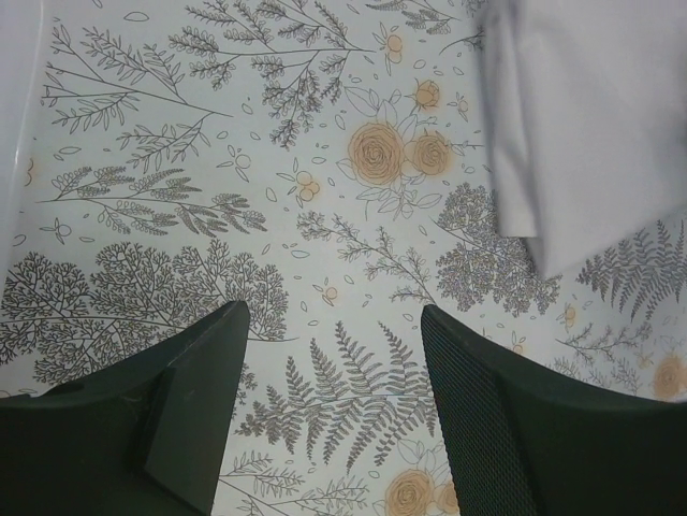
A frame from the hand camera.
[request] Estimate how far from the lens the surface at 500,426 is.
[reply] About 77 mm from the camera.
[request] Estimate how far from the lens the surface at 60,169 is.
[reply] About 205 mm from the camera.
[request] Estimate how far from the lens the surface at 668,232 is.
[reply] About 382 mm from the camera.
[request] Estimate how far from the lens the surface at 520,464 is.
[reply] About 70 mm from the camera.
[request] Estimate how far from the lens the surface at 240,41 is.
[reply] About 232 mm from the camera.
